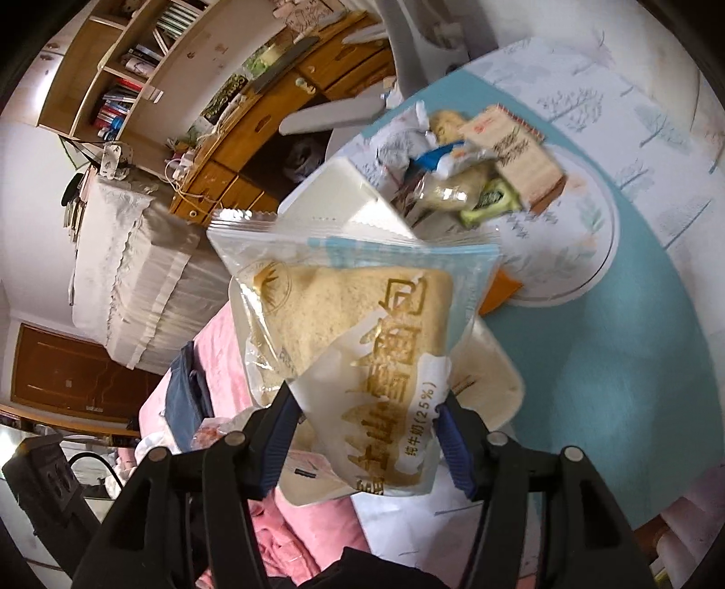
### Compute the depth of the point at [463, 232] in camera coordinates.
Roughly 258 millimetres.

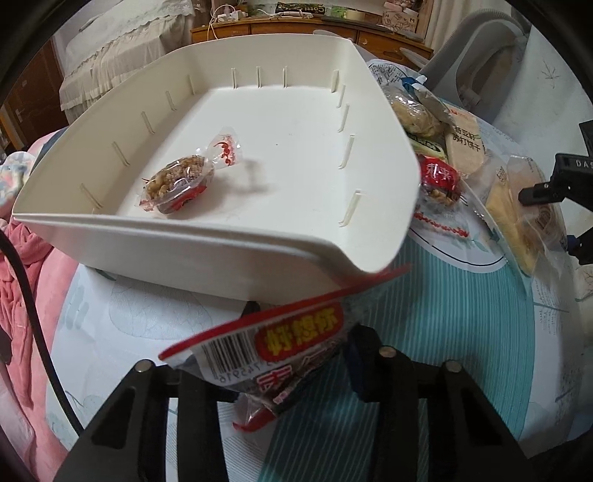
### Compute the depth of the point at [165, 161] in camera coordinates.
Roughly 185 millimetres.

